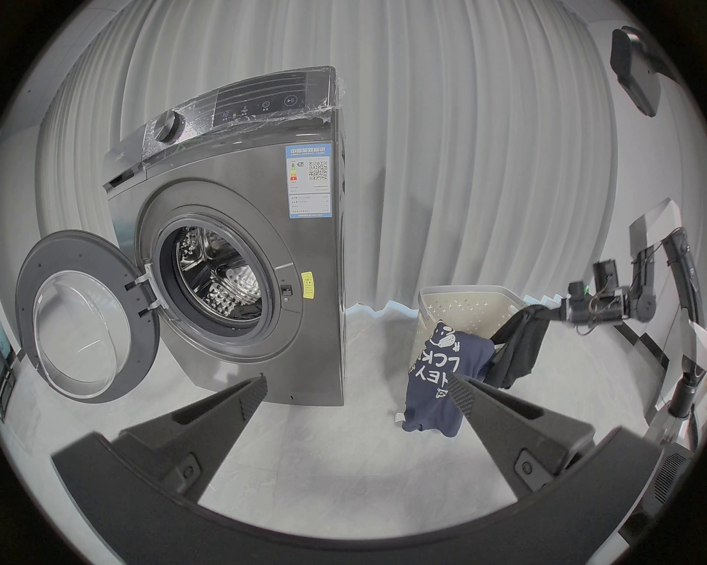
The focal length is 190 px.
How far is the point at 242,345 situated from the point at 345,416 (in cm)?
39.7

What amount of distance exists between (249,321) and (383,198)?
0.683m

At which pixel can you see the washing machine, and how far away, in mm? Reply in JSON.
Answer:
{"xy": [221, 272], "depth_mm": 672}

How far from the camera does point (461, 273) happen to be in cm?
94.5

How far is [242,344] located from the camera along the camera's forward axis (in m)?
0.424

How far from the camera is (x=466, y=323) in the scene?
67.3 centimetres

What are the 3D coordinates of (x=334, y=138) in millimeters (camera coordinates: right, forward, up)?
(-26, 234, 205)

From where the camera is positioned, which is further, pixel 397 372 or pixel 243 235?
pixel 397 372

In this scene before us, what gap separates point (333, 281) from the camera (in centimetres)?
34.0

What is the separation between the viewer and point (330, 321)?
0.383 meters

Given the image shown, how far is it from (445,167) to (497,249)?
55.3cm

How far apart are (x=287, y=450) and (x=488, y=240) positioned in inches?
48.62

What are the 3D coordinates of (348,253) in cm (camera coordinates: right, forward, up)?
(-1.9, 91.4, 13.6)

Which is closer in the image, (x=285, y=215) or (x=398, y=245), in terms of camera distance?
(x=285, y=215)

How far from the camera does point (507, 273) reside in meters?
0.942

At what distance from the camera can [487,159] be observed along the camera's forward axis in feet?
2.235

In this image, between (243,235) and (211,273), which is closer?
(243,235)

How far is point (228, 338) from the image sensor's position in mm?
422
